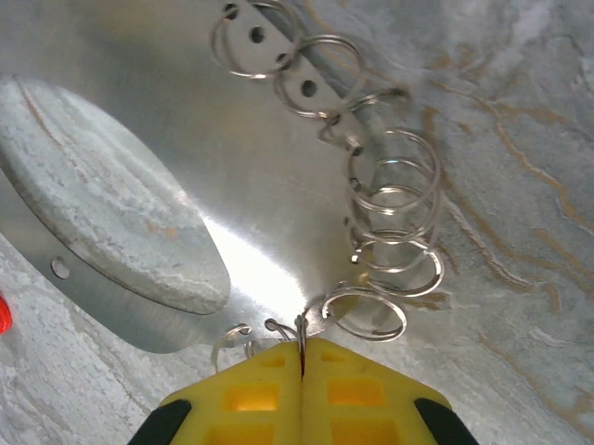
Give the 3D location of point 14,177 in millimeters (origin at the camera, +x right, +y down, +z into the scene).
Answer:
(-108, -17, 137)

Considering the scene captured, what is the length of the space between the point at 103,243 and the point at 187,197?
4.2 centimetres

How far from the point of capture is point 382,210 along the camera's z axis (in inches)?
3.86

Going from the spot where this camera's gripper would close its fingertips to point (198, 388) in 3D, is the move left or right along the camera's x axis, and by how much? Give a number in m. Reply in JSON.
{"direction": "left", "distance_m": 0.020}

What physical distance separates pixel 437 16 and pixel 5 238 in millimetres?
174

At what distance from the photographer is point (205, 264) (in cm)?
12.0

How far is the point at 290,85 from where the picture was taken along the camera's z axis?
3.83 inches

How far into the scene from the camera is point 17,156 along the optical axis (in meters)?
0.134

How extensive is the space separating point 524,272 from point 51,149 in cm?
15.5

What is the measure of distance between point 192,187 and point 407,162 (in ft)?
0.214

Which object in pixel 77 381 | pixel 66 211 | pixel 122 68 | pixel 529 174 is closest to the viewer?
pixel 529 174

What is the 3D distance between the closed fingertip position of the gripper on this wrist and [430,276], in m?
0.041

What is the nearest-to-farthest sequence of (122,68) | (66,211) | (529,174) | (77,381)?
(529,174) → (122,68) → (66,211) → (77,381)

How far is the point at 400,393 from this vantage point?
0.065 meters

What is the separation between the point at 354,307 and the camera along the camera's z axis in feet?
0.352

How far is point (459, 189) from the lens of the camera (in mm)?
91

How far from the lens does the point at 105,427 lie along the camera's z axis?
156mm

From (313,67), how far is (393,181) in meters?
0.037

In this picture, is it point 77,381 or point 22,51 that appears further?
point 77,381

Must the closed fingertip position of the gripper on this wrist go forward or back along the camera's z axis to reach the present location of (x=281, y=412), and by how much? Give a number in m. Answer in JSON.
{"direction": "back", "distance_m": 0.033}

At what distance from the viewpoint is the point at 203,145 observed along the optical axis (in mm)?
110

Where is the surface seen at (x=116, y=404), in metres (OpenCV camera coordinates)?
(-0.076, 0.076, 0.150)

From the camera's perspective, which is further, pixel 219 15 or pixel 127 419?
pixel 127 419

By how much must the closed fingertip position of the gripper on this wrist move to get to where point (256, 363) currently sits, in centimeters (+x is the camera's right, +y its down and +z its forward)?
(-1.0, -0.5, -1.5)

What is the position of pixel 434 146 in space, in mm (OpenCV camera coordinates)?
(34, -19, 90)

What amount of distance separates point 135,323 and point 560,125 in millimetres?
145

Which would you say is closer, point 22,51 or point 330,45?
point 330,45
